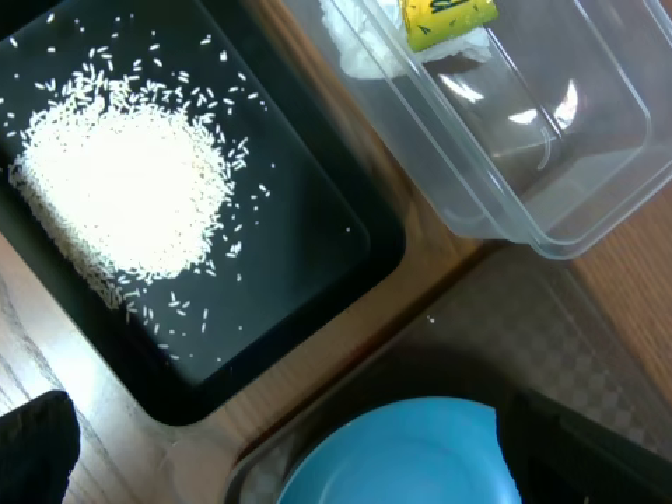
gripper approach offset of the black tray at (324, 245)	0.209 m
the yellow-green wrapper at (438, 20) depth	0.278 m
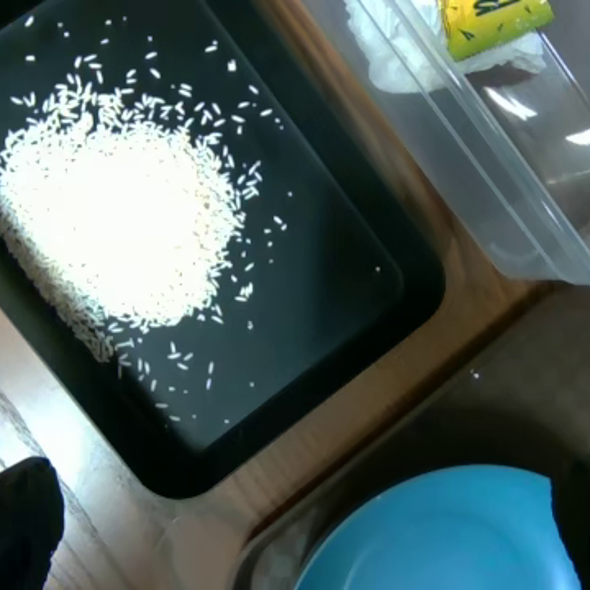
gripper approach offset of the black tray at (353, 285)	0.210 m
